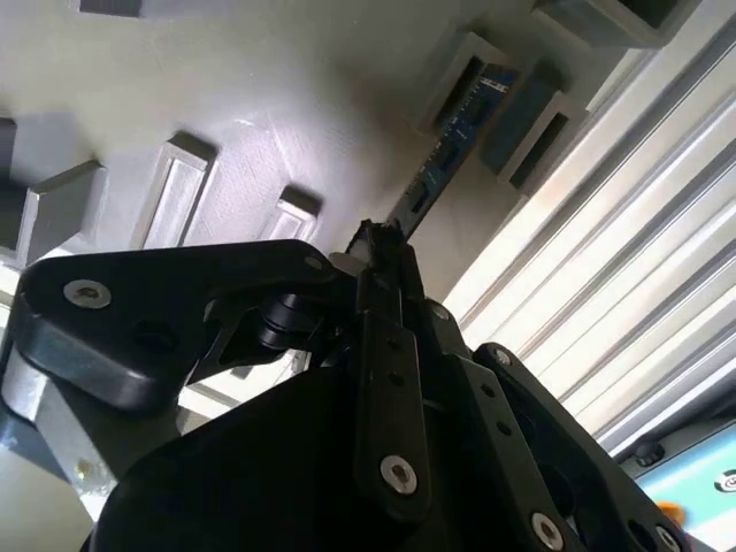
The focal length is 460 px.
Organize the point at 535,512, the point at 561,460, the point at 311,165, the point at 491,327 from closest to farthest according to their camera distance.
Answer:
the point at 535,512 < the point at 561,460 < the point at 311,165 < the point at 491,327

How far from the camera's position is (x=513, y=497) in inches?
2.56

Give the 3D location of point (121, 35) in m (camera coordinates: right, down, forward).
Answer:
(-0.088, -0.087, 0.162)

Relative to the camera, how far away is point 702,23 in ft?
0.55

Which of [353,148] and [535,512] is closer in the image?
[535,512]

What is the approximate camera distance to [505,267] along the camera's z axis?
21.6 cm

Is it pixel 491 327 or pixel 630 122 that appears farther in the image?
pixel 491 327

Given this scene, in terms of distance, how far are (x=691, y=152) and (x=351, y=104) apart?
0.14m

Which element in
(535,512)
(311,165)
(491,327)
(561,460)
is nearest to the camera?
(535,512)

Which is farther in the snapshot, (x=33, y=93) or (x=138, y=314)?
(x=33, y=93)

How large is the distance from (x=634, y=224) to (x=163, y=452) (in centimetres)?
21.4

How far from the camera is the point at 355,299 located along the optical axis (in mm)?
114

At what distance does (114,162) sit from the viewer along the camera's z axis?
0.18m

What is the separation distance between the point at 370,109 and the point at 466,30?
44 mm

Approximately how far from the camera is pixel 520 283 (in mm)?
220

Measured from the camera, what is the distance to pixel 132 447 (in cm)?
6.3

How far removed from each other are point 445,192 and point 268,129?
0.08 metres

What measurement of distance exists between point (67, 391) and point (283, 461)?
1.29 inches

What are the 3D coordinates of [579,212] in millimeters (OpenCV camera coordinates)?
(95, -28, 203)

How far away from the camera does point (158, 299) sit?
8.0 centimetres

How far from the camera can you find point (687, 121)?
0.605ft

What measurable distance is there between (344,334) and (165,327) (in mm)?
42

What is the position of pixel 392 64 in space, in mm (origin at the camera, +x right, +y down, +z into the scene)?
(10, -78, 168)
